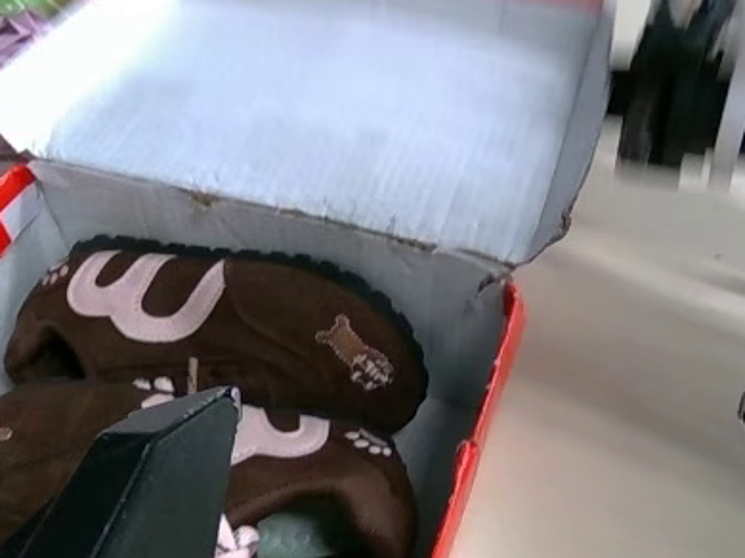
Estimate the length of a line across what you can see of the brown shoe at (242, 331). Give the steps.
Real span: about 13.5 cm
Endpoints: (25, 303), (421, 354)
Apparent span = sqrt((421 - 25)^2 + (354 - 303)^2) = 399 px
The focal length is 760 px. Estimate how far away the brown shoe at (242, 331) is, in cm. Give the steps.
Distance from the camera = focal length * real span / apparent span = 760 * 13.5 / 399 = 25.7 cm
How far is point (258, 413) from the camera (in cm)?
22.5
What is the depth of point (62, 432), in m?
0.21
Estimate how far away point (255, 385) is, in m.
0.24
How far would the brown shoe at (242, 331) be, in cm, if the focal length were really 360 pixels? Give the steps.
Distance from the camera = focal length * real span / apparent span = 360 * 13.5 / 399 = 12.2 cm
